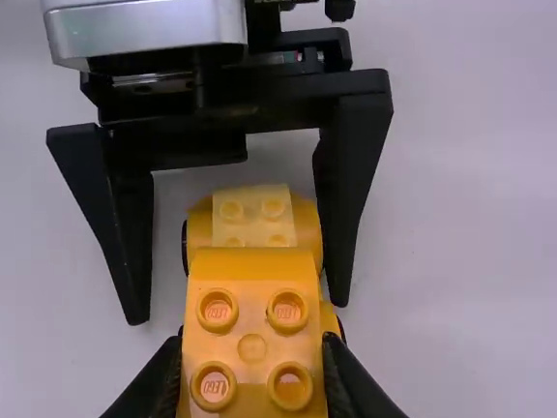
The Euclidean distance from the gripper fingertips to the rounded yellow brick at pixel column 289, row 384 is 16 mm.
